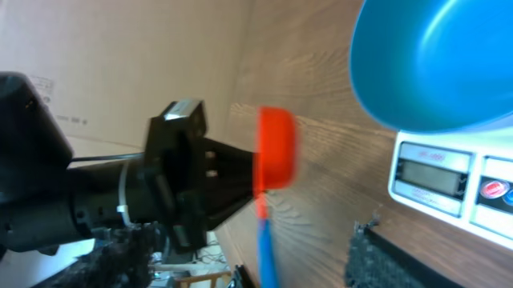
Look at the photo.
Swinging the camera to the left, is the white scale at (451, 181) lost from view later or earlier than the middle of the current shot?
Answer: earlier
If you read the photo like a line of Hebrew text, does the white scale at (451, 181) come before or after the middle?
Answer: before
